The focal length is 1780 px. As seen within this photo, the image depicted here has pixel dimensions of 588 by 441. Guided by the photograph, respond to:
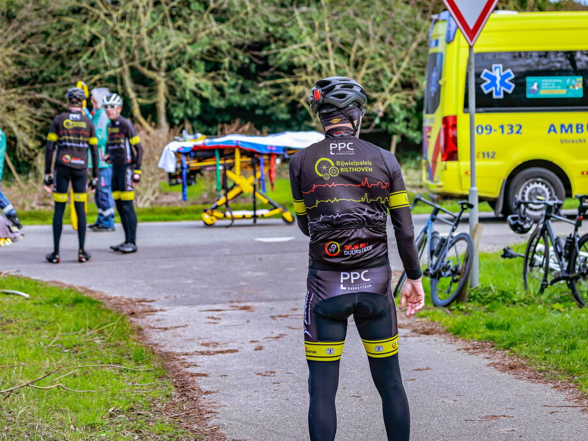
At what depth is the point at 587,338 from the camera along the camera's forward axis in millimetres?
13004

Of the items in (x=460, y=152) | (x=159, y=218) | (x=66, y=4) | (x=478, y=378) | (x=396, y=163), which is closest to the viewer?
(x=396, y=163)

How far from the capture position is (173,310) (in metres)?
16.7

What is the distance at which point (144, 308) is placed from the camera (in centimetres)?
1679

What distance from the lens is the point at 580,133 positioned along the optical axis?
29.0 meters

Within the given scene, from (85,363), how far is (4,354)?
59 cm

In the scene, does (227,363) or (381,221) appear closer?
(381,221)

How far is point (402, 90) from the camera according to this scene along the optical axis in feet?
173

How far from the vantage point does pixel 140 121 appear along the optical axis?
166ft

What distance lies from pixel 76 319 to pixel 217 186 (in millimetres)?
16448

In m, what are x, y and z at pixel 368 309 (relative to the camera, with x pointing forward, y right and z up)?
(7.54, 0.32, -0.38)

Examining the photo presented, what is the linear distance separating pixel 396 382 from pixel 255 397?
11.0 feet

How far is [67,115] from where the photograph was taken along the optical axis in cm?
2192

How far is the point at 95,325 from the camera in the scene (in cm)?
1466

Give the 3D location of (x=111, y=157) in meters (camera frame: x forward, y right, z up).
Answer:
(24.11, -2.46, 0.85)

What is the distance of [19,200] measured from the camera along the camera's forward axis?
38979mm

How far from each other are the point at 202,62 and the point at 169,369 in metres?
42.0

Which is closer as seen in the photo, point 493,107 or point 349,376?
point 349,376

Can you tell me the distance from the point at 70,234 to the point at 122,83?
24.2 meters

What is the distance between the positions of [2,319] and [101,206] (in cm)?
1560

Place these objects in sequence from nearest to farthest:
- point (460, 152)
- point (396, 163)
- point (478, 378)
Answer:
point (396, 163) → point (478, 378) → point (460, 152)

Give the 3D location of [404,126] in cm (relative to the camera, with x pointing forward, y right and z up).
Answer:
(5302, 328, 278)
